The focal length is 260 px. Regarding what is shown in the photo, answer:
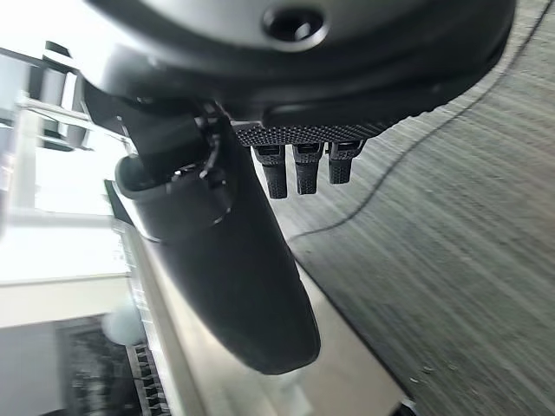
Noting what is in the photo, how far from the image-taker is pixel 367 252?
681 millimetres

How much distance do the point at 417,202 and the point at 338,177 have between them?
54.0 centimetres

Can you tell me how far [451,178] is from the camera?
571 mm

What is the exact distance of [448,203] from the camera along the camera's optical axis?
1.861 ft

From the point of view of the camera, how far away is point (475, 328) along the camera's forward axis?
0.511 metres

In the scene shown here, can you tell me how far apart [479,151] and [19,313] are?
35.87 inches

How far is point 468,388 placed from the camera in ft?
1.667

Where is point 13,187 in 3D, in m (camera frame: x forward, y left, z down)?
(0.565, 0.586, -0.066)

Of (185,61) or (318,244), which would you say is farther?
(318,244)

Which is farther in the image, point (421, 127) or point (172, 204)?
point (421, 127)

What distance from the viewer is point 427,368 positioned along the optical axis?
0.563 m

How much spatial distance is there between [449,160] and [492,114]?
0.369ft

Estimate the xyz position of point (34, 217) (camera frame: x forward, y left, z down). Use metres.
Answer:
(0.553, 0.526, -0.001)

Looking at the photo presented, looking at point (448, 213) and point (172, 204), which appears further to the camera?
point (448, 213)

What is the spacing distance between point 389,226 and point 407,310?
0.651 feet

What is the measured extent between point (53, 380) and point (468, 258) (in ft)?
2.487

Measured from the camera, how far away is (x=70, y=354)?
1.395 ft

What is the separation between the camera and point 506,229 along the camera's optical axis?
0.497 m

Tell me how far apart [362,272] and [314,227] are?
0.200m

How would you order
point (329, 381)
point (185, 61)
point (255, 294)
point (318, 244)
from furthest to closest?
point (318, 244)
point (329, 381)
point (255, 294)
point (185, 61)

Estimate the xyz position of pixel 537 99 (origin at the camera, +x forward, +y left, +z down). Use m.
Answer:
(0.484, -0.486, -0.223)

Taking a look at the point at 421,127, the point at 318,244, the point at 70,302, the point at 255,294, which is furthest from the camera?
the point at 318,244

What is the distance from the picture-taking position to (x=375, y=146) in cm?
69.8
